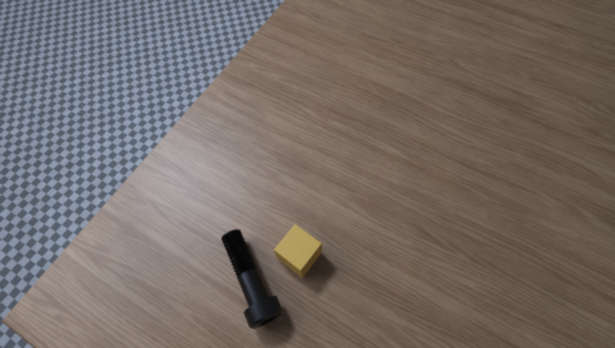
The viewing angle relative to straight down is 27 deg.
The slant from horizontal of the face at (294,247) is 0 deg.
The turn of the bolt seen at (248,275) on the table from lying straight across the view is 63 deg.
